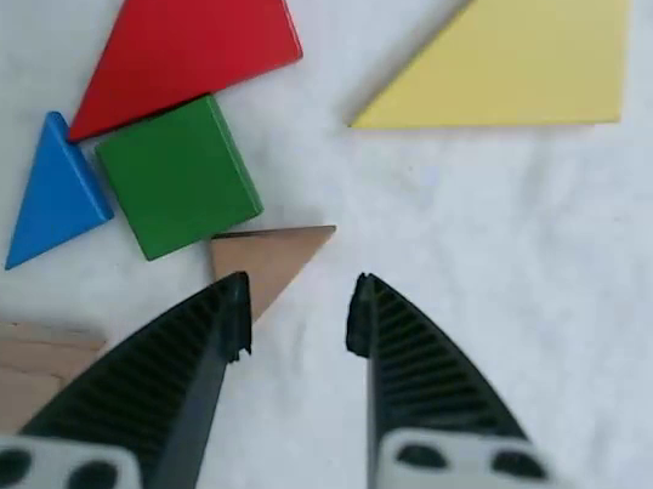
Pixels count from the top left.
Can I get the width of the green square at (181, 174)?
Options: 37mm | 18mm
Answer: 37mm
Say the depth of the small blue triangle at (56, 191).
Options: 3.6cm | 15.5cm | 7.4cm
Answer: 15.5cm
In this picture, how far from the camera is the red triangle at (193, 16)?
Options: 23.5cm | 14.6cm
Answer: 14.6cm
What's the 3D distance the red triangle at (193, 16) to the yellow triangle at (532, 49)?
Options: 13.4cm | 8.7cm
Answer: 8.7cm
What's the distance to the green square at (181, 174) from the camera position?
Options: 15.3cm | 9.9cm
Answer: 15.3cm
